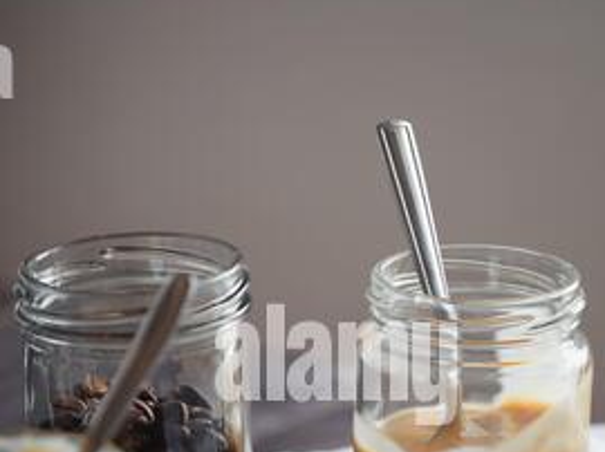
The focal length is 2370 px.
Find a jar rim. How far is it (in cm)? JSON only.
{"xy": [128, 283], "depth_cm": 74.7}
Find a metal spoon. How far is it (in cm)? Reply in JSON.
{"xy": [422, 236], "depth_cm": 74.0}
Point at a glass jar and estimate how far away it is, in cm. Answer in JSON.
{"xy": [169, 410], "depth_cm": 70.1}
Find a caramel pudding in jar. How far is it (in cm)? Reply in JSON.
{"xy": [494, 421], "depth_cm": 73.6}
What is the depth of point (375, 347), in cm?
75.0
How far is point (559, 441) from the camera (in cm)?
72.8
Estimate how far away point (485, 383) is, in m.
0.74
